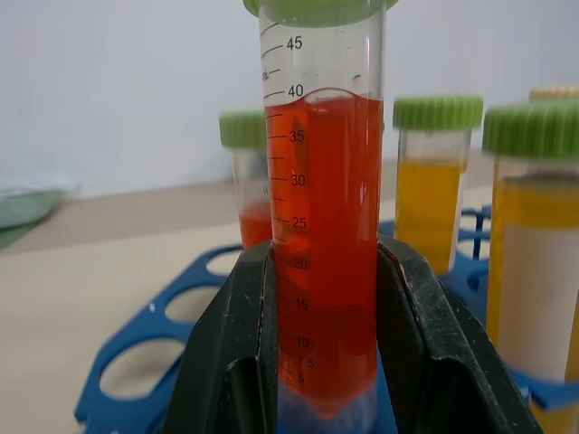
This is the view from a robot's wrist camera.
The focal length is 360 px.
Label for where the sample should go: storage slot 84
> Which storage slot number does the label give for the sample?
The label gives storage slot 84.
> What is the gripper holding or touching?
A clear tube of red liquid
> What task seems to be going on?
Moving a tube into or out of a rack
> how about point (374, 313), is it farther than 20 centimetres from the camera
no
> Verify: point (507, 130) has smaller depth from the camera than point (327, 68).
no
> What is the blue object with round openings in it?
It is a rack for holding tubes.
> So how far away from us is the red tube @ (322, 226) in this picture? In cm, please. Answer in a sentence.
Measured from the camera, the red tube @ (322, 226) is 7.4 centimetres away.
